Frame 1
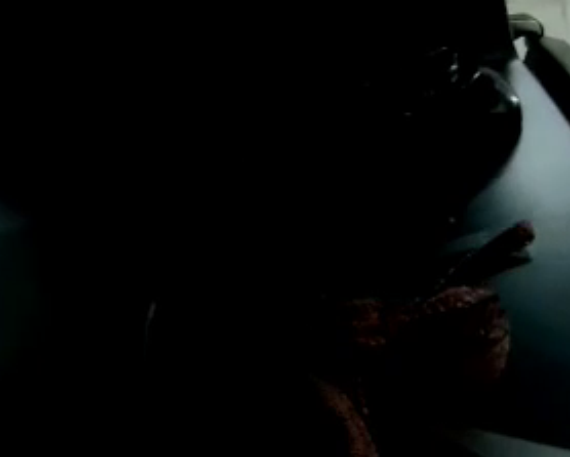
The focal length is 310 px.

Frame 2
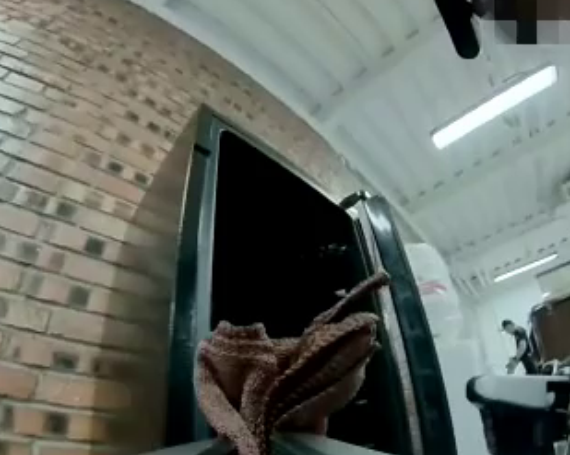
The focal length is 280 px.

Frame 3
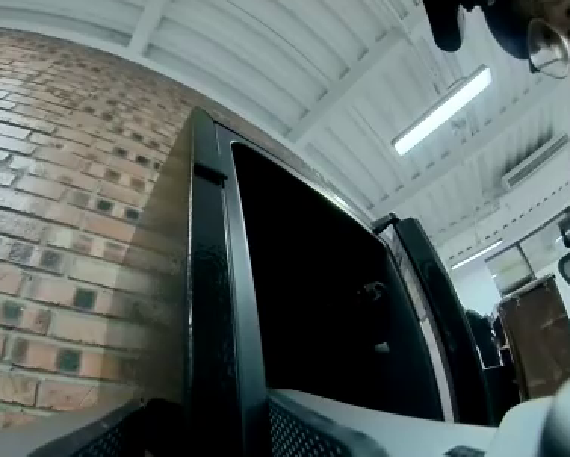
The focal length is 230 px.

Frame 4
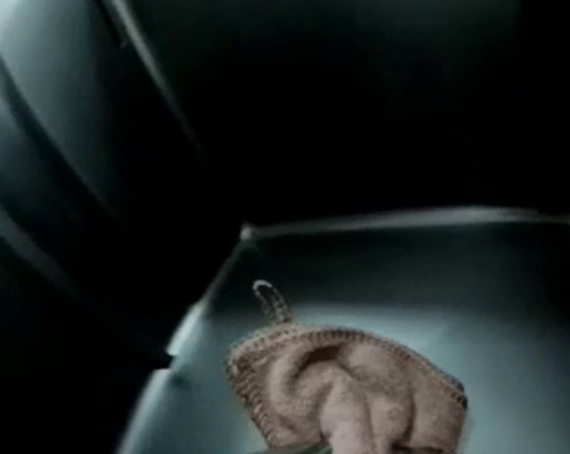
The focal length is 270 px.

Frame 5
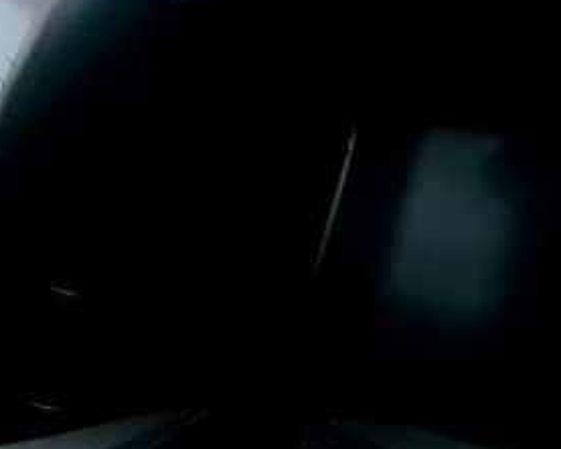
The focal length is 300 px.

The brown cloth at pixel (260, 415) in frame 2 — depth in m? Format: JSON {"value_m": 0.090}
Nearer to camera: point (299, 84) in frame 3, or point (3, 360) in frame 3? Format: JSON {"value": "point (3, 360) in frame 3"}
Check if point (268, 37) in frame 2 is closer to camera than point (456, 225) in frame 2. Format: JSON {"value": true}
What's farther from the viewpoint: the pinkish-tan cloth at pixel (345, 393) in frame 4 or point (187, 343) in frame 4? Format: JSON {"value": "point (187, 343) in frame 4"}
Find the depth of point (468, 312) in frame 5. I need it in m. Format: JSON {"value_m": 0.248}
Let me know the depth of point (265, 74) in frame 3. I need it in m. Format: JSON {"value_m": 1.751}
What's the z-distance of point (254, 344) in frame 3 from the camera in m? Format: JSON {"value_m": 0.093}
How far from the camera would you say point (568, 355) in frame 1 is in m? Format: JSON {"value_m": 0.080}
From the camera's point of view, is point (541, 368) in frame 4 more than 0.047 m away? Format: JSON {"value": true}
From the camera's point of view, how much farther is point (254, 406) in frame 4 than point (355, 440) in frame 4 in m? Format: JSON {"value_m": 0.021}
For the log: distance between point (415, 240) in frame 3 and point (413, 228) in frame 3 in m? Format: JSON {"value_m": 0.019}
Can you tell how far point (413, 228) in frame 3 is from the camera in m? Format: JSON {"value_m": 0.389}
